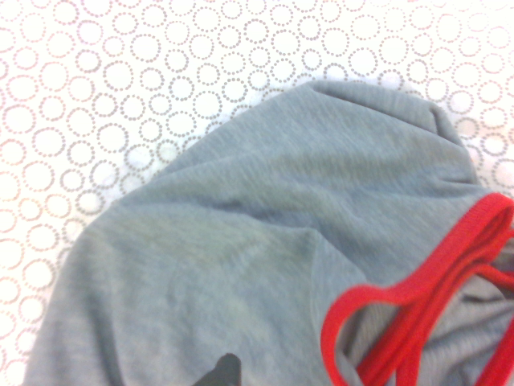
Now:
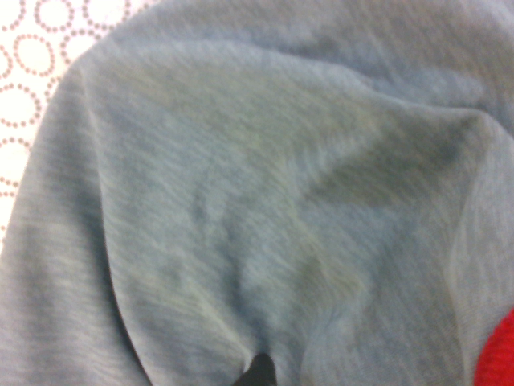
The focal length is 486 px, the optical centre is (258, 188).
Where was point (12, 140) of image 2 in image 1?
[39, 257]
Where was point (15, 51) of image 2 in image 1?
[45, 203]
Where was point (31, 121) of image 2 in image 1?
[52, 245]
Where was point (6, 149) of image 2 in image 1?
[34, 263]
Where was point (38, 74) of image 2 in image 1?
[59, 217]
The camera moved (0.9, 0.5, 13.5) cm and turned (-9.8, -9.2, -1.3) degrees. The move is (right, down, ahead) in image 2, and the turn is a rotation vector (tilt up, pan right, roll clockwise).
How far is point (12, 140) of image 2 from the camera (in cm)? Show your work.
Match in image 1: (39, 257)
Lens distortion: small
Corrected for the turn = (39, 257) rotated by (9.8, 9.2, 1.3) degrees = (128, 168)
Shift in x = 128 − 12 = 116 px
Pixels from centre = 128 − 258 = -130 px
Depth = (focal length × move right − pixels from centre × move ahead) / shift = (486 × 0.9 − (-130) × 13.5) / 116 = (437.4 − (-1755)) / 116 = 2192.4 / 116 = 18.9 cm
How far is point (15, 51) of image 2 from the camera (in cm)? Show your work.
Match in image 1: (45, 203)
Lens distortion: small
Corrected for the turn = (45, 203) rotated by (9.8, 9.2, 1.3) degrees = (132, 117)
Shift in x = 132 − 15 = 117 px
Pixels from centre = 132 − 258 = -126 px
Depth = (focal length × move right − pixels from centre × move ahead) / shift = (486 × 0.9 − (-126) × 13.5) / 117 = (437.4 − (-1701)) / 117 = 2138.4 / 117 = 18.3 cm
